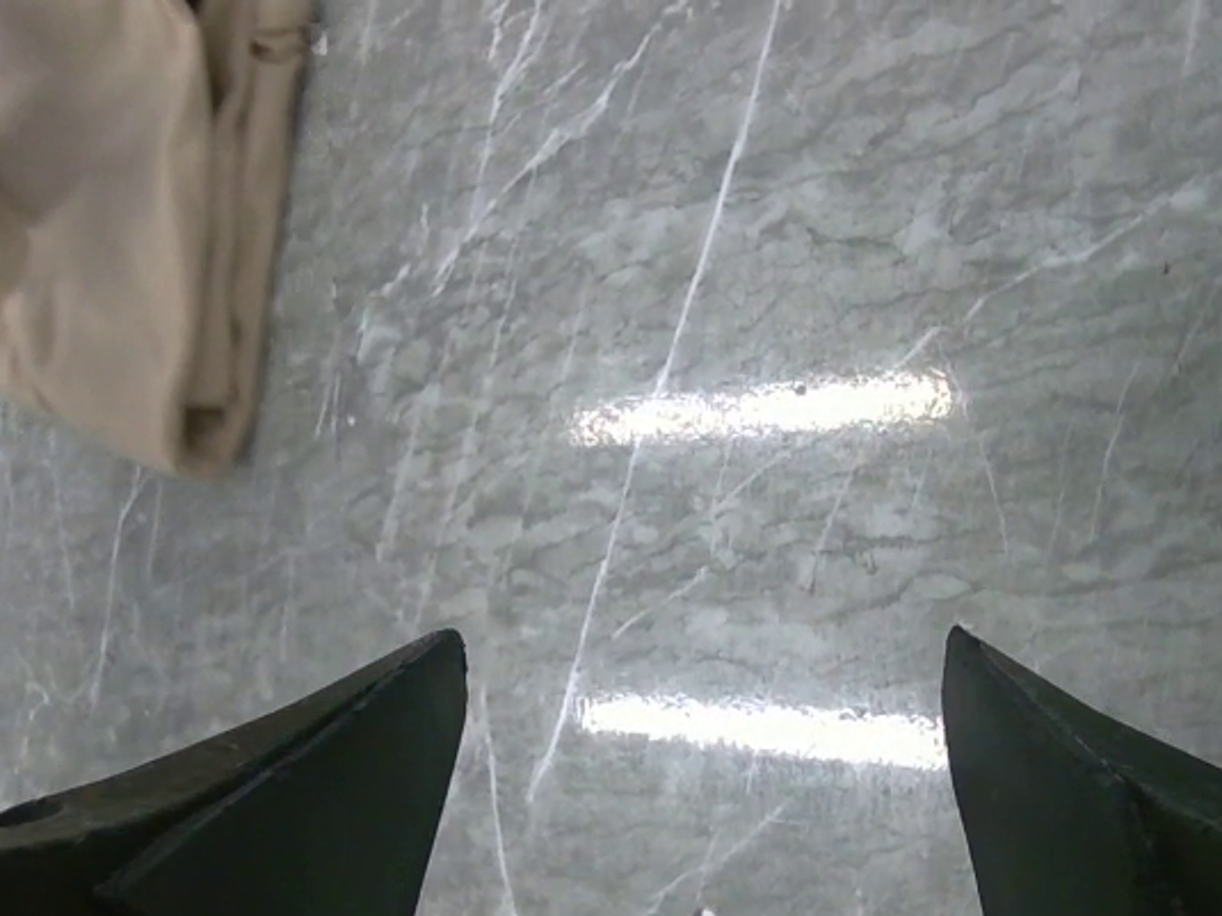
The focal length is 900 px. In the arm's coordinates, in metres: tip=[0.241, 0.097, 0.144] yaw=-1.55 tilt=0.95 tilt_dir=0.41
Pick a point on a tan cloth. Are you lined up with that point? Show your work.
Tan cloth: at (135, 115)
Going straight down, the gripper lands at: (930, 595)
Offset right in the picture ≈ -0.353 m
Offset up in the picture ≈ 0.205 m
Picture right, in the arm's axes = (cos(yaw), sin(yaw)) = (cos(-1.55), sin(-1.55)) = (0.021, -1.000)
Picture up, in the arm's axes = (-sin(yaw), cos(yaw)) = (1.000, 0.021)
Move = offset right × picture right + offset up × picture up = -0.353 × (0.021, -1.000) + 0.205 × (1.000, 0.021) = (0.198, 0.357) m
Target = tip + move = (0.241, 0.097) + (0.198, 0.357) = (0.439, 0.454) m
Length of the move = √(0.198² + 0.357²) = 0.408 m
Lined up (within 0.02 m)? 0.408 ≥ 0.02, so no
